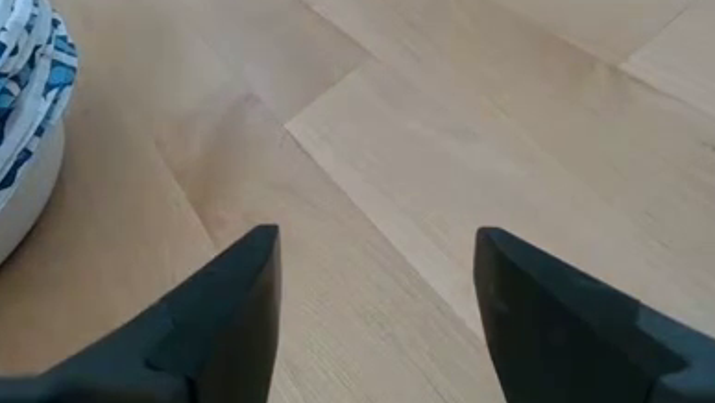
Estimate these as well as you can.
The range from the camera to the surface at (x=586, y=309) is 7.6cm.
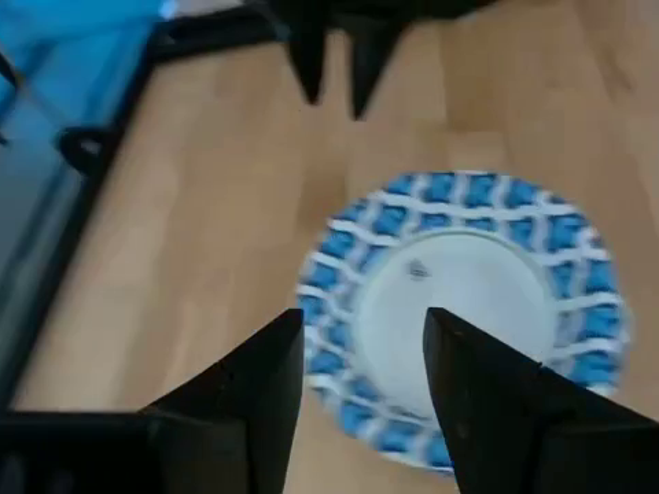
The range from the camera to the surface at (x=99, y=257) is 44.6cm.
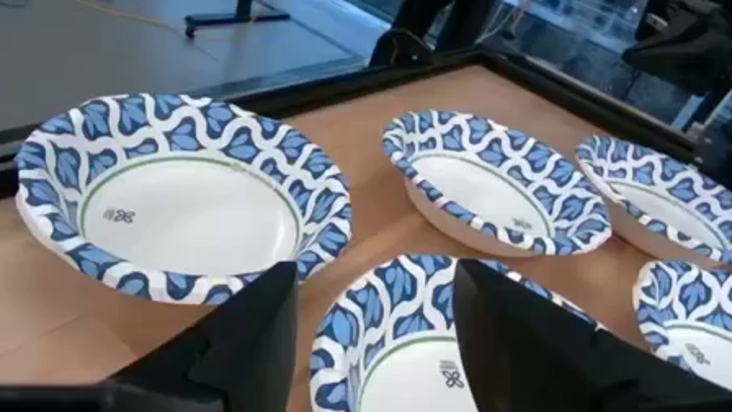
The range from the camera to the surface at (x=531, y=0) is 296.1cm.
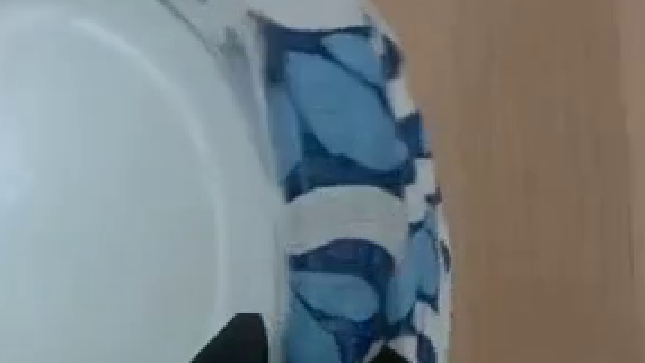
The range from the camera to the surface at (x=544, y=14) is 22.7cm.
